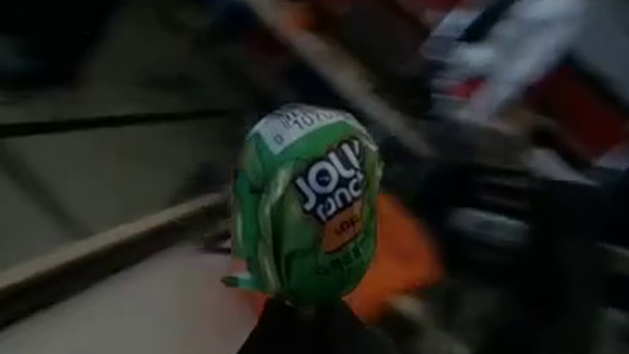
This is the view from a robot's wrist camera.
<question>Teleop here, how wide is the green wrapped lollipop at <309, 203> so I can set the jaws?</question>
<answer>Best guess: 2.7 cm.</answer>
